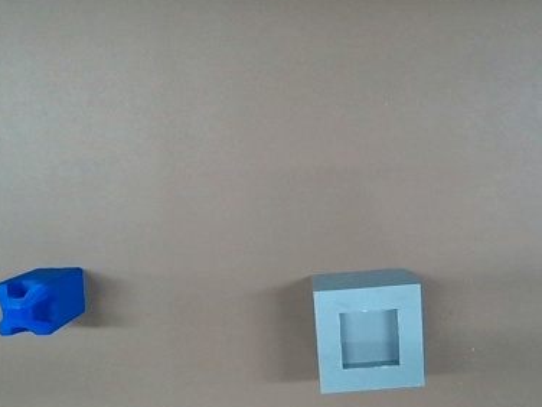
Point 513,233 vs point 7,309, which is nearer the lens?
point 7,309
Quick one: depth of point 356,215 in inches? Just the number.
21.0
From this vantage point, how far off is point 521,352 in inches? Just the number.
21.0
Please report the distance between the lens and point 508,381. (Unit: inches) Just the number.
21.1
Please tell me the depth of point 71,158 as seen from the camera. (Unit: inches) Just the number.
21.4
How far apart are point 508,381 and point 521,352 in real space, point to point in inches? Just the number.
1.3
Camera-to-point 141,311 range in inches? Just the number.
21.6
